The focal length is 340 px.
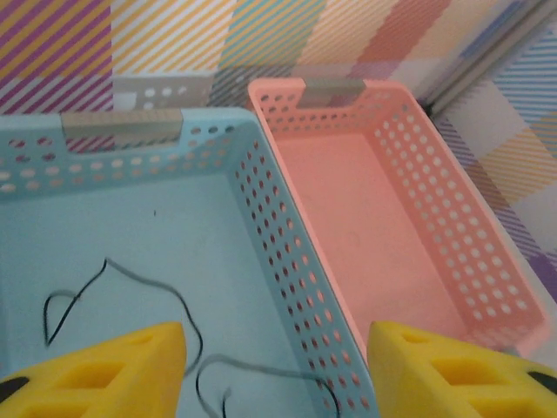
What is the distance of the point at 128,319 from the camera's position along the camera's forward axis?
0.828 feet

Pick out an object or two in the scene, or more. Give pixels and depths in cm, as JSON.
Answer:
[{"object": "pink basket", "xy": [452, 252], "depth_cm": 37.5}, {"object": "blue basket", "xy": [262, 219], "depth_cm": 29.6}]

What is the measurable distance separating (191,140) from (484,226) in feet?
0.979

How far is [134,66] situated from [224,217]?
0.472ft

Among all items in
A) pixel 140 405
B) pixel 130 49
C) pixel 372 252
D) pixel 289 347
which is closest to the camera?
pixel 140 405

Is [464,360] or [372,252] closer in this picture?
[464,360]

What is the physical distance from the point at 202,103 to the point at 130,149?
0.102 metres

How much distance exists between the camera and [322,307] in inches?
9.71

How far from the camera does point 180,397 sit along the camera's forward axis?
0.243m

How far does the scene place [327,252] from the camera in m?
0.346

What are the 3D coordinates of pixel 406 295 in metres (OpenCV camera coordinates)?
(0.141, 0.091, 0.361)

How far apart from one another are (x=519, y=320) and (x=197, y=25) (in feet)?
1.273

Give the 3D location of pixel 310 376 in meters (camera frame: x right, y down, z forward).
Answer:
(0.029, 0.132, 0.271)

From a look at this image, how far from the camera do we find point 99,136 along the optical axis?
0.235 meters

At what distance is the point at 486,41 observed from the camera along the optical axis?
48.2 centimetres

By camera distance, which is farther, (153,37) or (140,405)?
(153,37)

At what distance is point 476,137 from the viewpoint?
558 millimetres

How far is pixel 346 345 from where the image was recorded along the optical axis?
0.230 metres
